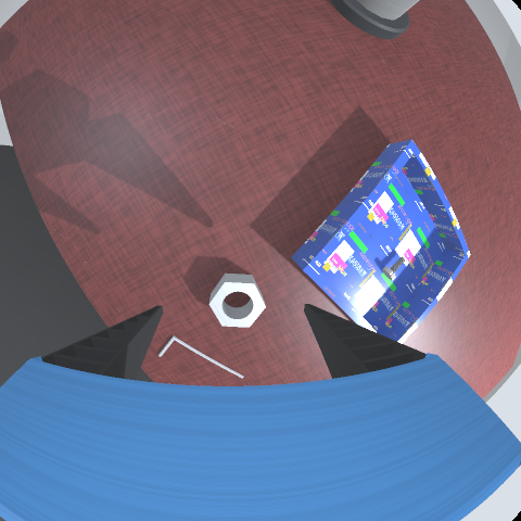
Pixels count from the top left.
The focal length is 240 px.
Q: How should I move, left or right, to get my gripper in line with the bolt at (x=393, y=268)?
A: I'd say right.
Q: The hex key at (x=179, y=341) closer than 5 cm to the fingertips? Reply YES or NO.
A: NO
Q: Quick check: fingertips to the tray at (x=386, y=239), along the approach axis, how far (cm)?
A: The tray at (x=386, y=239) is 5.5 cm ahead.
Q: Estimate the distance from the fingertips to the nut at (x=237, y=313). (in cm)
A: 5.5 cm away.
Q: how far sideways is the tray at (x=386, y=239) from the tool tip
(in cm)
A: Estimate: 14.0 cm to the right.
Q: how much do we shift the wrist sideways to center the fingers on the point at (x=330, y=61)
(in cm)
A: Around 8.5 cm to the right.
